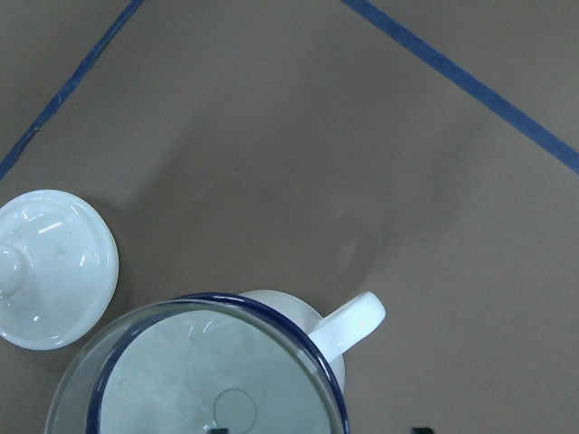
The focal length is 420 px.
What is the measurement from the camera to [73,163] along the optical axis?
0.298m

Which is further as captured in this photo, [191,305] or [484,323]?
[484,323]

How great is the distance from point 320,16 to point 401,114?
0.085 metres

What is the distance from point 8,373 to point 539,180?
369 millimetres

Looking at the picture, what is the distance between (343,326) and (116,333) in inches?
3.75

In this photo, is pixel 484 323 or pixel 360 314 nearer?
pixel 360 314

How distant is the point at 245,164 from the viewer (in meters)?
0.274

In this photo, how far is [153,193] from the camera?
0.934ft

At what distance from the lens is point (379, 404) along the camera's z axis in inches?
9.68

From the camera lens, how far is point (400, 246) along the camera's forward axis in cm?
25.2

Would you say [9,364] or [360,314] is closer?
[360,314]

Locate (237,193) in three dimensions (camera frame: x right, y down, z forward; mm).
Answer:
(-34, -17, 273)

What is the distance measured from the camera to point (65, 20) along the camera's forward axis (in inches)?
12.21

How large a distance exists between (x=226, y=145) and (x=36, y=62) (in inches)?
6.47

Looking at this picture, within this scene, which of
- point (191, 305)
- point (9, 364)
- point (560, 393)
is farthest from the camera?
point (9, 364)

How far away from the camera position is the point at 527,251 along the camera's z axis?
23.9 centimetres

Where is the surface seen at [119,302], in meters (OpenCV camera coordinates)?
(-0.114, 0.056, 0.283)

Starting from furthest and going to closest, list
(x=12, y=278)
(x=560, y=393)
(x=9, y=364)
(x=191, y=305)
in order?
(x=9, y=364) > (x=12, y=278) > (x=560, y=393) > (x=191, y=305)

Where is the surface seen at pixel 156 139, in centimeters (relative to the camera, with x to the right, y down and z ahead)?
(-9.1, -5.5, 28.8)

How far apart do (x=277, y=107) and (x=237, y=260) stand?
0.103 meters

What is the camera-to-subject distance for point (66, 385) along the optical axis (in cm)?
16.7

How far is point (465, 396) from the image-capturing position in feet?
0.780

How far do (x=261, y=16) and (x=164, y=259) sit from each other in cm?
17.4
